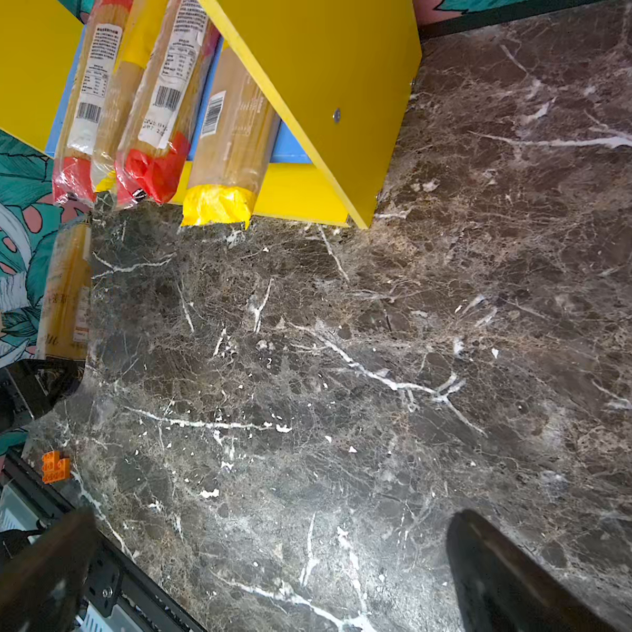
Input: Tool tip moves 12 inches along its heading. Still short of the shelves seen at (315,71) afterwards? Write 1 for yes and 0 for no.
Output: 0
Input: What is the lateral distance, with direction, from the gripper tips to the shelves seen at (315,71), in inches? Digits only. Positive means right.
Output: 1.2
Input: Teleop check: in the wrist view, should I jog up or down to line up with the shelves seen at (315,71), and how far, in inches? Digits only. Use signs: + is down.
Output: -5.0
